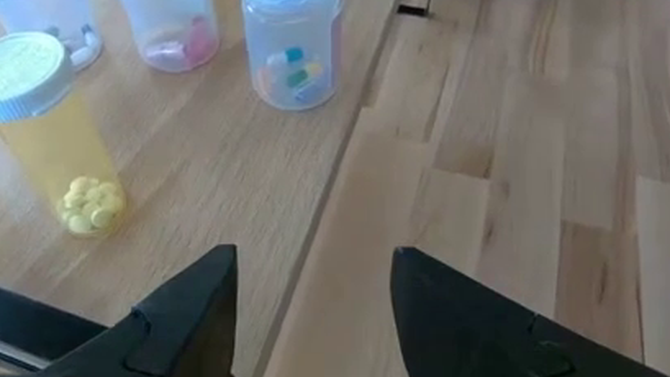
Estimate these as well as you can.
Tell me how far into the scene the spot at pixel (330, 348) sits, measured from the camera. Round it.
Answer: about 11 in
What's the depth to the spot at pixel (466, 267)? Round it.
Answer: about 13 in
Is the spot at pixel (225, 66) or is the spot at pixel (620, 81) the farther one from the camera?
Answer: the spot at pixel (620, 81)
